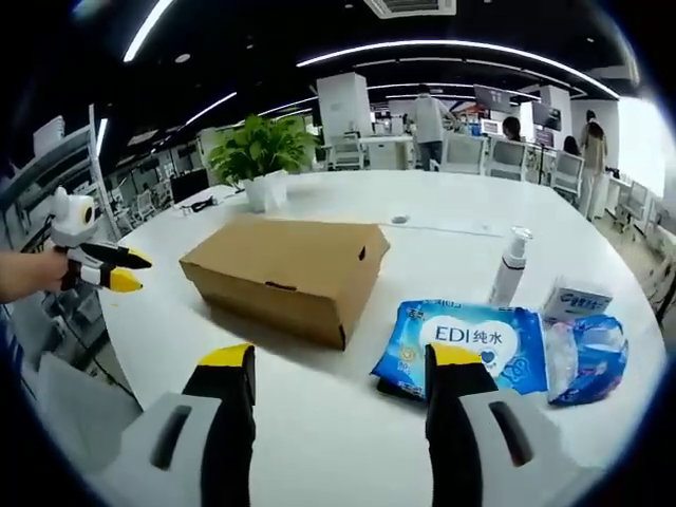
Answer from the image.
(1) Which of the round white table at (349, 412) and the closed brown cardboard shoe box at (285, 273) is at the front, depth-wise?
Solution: The round white table.
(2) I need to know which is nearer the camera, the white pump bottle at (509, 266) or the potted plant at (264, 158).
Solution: The white pump bottle.
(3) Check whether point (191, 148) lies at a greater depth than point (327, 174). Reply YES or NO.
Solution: YES.
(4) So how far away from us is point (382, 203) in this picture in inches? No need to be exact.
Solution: 25 inches.
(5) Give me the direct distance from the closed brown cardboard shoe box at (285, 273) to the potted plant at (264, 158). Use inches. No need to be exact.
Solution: 21 inches.
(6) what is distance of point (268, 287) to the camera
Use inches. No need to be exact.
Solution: 9 inches.
